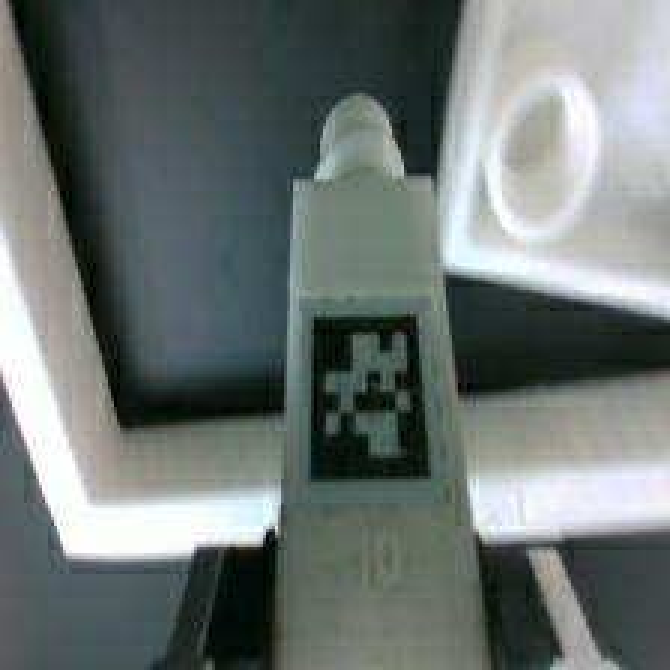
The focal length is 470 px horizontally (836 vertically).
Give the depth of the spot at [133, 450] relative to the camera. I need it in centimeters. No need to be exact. 23 cm.
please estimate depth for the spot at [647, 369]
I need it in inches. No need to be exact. 8 in.
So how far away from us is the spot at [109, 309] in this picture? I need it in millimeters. 214 mm.
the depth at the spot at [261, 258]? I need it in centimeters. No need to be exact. 20 cm.
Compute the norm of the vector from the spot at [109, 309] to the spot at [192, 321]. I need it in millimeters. 38 mm.
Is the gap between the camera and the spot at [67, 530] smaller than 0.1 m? No.
